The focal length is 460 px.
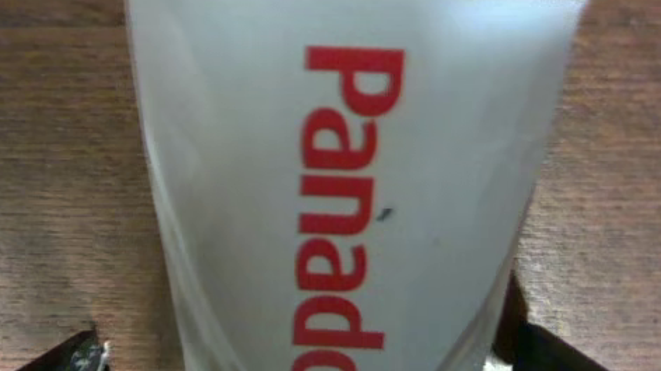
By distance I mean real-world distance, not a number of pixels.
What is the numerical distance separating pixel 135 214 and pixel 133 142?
0.047 ft

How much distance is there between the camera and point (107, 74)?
75 mm

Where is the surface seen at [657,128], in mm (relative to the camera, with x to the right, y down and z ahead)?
(60, -11, 89)

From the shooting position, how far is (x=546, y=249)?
3.74 inches

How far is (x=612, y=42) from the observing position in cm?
8.3

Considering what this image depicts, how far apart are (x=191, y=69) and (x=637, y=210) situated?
89 millimetres

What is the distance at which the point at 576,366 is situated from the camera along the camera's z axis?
78mm

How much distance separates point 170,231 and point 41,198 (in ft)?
0.142

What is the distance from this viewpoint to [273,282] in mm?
54

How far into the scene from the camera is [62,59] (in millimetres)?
74

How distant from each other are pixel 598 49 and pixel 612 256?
0.042 meters

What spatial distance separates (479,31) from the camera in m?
0.050

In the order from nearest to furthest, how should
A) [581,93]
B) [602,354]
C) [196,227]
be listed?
[196,227] < [581,93] < [602,354]

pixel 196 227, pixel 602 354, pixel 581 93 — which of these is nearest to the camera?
pixel 196 227

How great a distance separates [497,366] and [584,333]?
20 millimetres

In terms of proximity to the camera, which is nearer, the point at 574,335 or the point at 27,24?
the point at 27,24

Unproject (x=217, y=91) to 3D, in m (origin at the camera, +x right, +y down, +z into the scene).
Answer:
(-0.012, -0.010, 0.049)

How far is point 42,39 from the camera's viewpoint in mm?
72

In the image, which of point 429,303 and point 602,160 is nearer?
point 429,303

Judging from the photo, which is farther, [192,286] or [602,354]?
[602,354]

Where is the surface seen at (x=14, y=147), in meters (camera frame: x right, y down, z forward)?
(-0.057, -0.007, 0.077)

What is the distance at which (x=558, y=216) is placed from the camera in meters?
0.093
